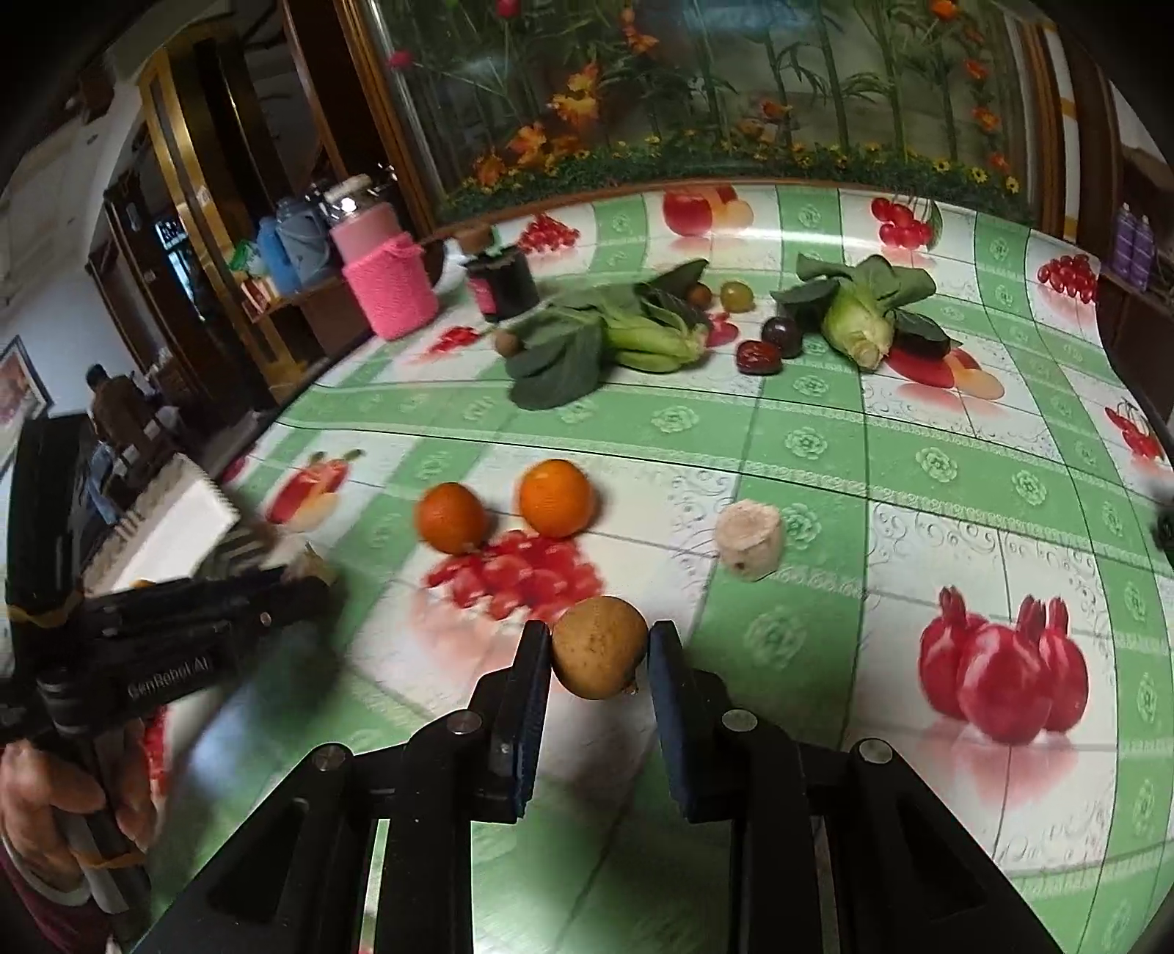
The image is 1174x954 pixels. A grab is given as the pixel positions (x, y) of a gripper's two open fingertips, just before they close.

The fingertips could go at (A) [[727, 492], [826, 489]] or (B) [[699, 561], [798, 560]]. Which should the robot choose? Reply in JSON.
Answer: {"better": "B", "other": "misses"}

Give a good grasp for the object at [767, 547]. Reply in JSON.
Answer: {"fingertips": [[687, 545], [810, 555]]}

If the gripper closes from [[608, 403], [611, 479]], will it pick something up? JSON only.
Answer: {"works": false, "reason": "misses"}

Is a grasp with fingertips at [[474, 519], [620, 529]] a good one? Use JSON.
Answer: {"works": false, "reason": "blocked"}

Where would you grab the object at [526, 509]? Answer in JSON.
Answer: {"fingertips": [[544, 582], [574, 459]]}

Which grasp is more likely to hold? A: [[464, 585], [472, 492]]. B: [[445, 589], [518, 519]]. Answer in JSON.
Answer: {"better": "A", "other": "slips"}

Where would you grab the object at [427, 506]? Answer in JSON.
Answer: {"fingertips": [[420, 563], [489, 500]]}

